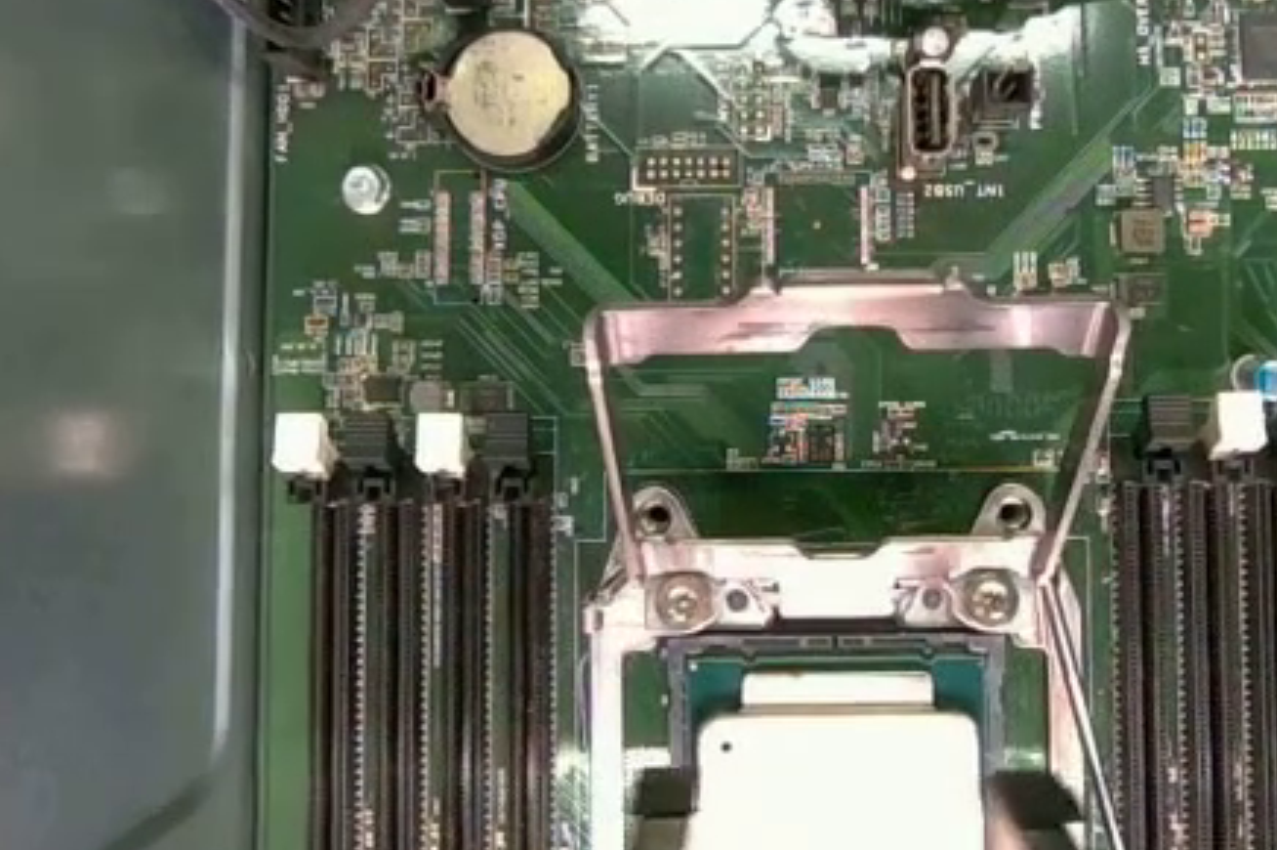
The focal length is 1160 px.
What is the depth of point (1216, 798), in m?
0.176
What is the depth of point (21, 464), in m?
0.129
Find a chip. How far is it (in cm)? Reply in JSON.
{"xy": [1272, 36], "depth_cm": 18.6}
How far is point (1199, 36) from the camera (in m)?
0.186
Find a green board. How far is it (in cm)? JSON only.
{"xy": [1202, 168], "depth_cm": 18.5}
